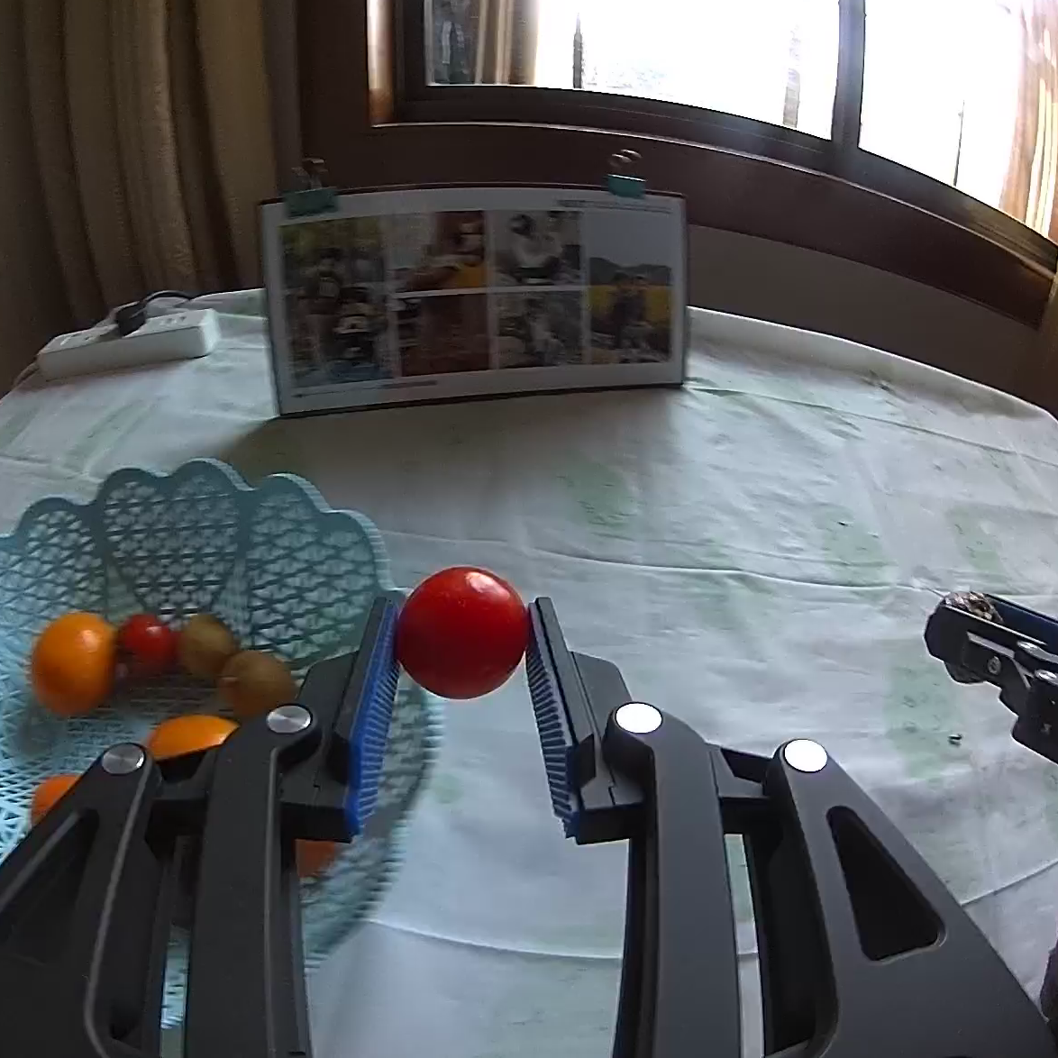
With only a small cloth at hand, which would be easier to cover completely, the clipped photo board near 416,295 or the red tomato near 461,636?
the red tomato
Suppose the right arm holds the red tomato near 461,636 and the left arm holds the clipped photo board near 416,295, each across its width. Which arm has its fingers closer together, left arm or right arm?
right arm
